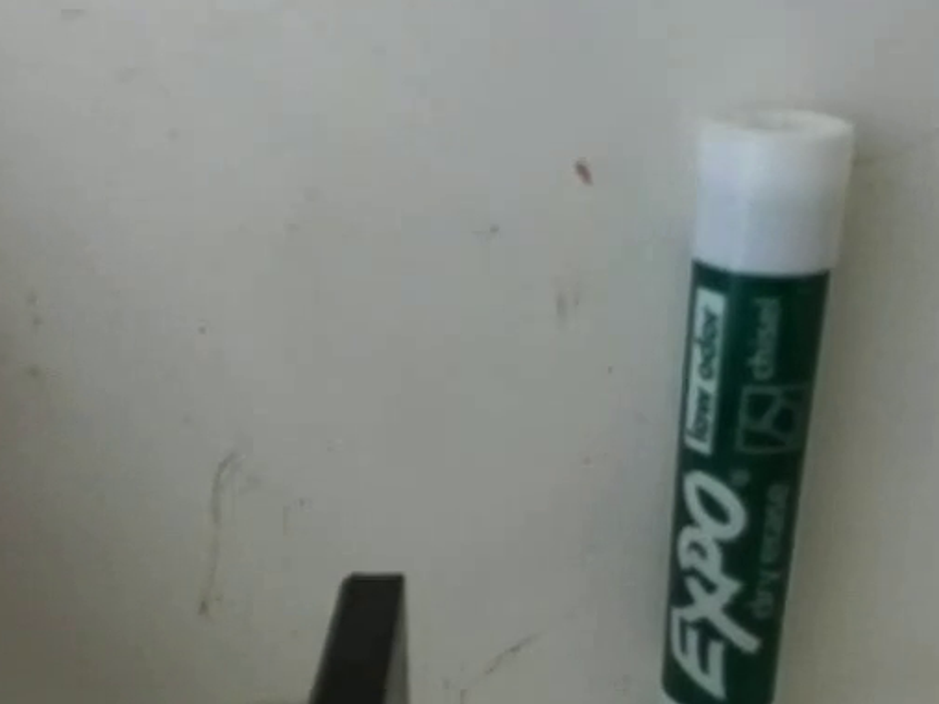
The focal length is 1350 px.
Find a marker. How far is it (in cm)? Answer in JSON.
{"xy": [773, 154], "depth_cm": 15.8}
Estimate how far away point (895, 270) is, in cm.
18.0
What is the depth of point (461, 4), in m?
0.17
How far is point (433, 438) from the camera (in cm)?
19.2
